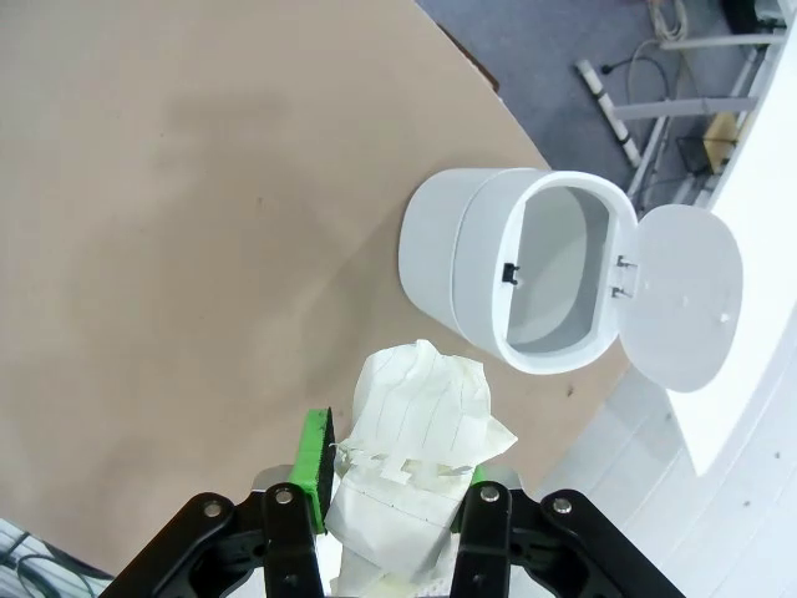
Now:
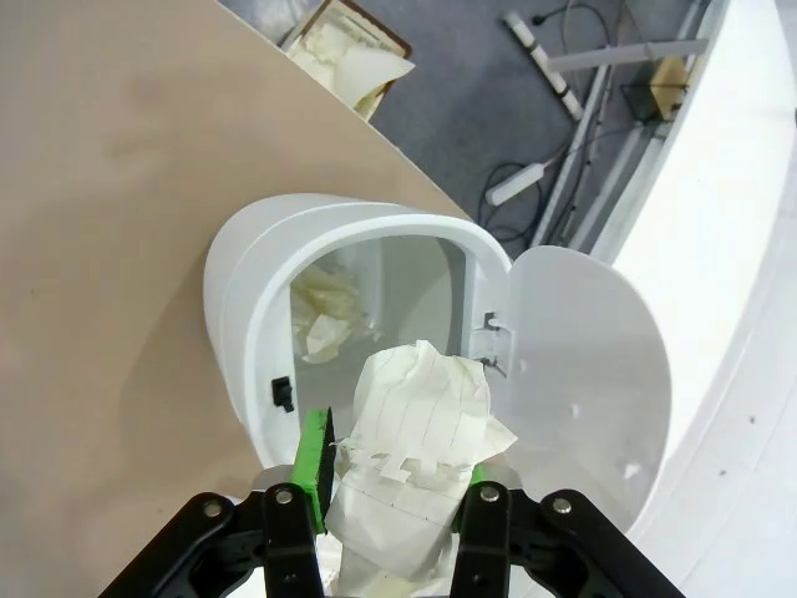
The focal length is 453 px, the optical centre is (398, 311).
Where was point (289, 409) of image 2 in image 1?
[512, 285]
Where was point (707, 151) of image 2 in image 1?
[753, 193]
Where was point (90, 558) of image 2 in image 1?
[225, 463]
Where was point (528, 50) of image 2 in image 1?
[596, 97]
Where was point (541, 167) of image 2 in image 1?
hidden
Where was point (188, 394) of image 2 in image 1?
[368, 311]
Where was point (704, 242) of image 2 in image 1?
[746, 271]
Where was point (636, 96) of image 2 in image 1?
[690, 149]
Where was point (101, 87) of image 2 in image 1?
[346, 59]
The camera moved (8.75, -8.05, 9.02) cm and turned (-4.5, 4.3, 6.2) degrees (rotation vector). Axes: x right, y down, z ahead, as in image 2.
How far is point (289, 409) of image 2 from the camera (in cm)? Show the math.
Match in image 1: (512, 285)
Lens distortion: small
With the camera's turn undone = (512, 285) rotated by (4.5, -4.3, -6.2) degrees = (472, 240)
Shift in x = 472 − 289 = 183 px
Pixels from centre = 472 − 398 = 74 px
Depth = (focal length × move right − pixels from centre × move ahead) ÷ shift = (453 × 8.75 − 74 × 9.02) ÷ 183 = (3963.75 − 667.48) ÷ 183 = 3296.27 ÷ 183 = 18.0 cm
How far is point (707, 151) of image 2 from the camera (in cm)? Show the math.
Match in image 1: (753, 193)
Lens distortion: too large to triangulate
Depth ≈ 55.1 cm
